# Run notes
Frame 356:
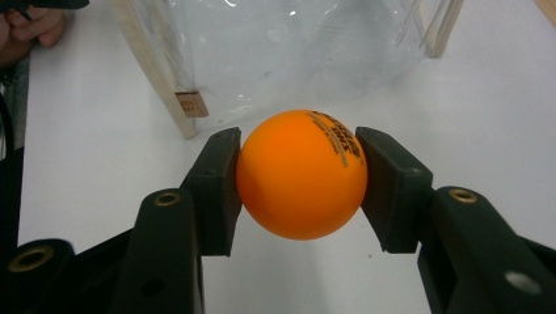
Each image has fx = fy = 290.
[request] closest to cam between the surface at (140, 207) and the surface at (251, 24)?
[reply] The surface at (140, 207)
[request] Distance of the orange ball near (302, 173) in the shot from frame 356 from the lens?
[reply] 3.2 in
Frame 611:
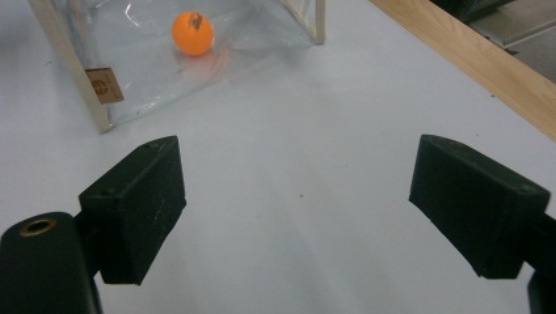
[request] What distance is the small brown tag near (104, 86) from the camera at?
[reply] 8.5 in
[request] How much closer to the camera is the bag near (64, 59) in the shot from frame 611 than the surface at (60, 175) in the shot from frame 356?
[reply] 2.6 in
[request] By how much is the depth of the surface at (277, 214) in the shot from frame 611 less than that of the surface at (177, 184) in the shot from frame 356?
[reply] 1.4 in
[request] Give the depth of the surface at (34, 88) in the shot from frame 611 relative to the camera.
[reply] 10.8 in
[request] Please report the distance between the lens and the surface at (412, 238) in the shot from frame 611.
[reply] 7.8 in
